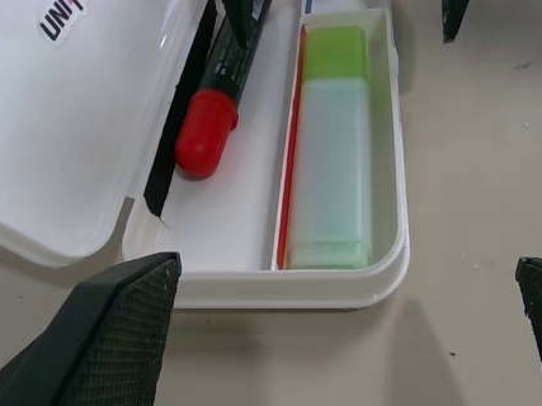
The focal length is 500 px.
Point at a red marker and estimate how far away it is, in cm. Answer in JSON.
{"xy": [211, 118], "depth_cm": 18.4}
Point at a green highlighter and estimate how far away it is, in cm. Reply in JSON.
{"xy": [330, 213], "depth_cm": 15.5}
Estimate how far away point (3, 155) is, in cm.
13.8
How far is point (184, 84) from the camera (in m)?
0.206
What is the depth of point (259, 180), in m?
0.185
